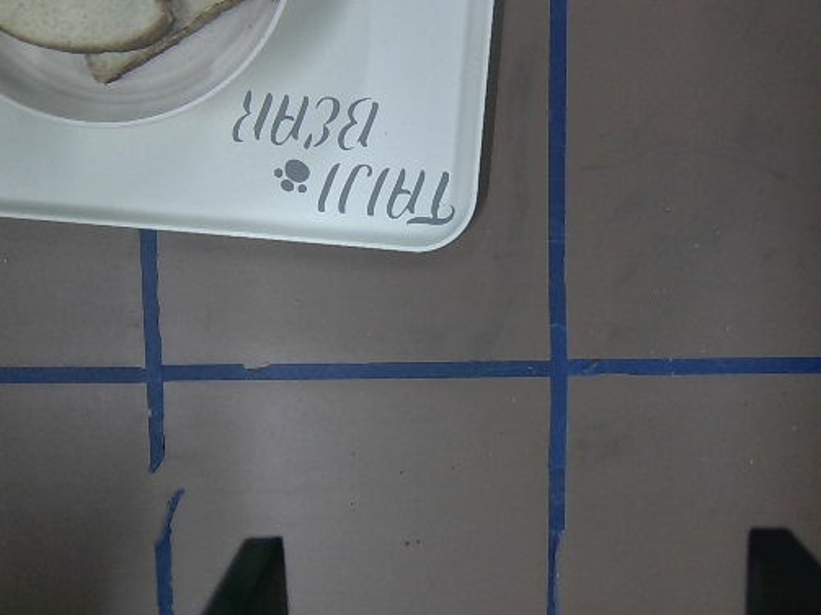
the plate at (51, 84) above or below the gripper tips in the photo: above
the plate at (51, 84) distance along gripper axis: 30.3 centimetres
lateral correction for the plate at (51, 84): left
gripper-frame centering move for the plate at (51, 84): 25.1 centimetres to the left, 13.8 centimetres up
